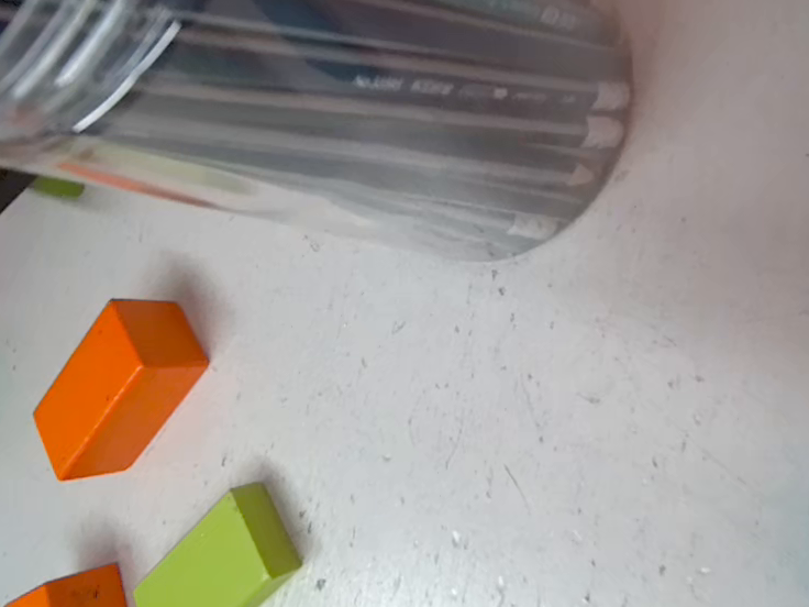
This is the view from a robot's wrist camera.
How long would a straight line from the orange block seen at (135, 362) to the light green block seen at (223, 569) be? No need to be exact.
7 cm

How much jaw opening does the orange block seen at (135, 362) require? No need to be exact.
4 cm

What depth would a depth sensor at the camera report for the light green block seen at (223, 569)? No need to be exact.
23 cm

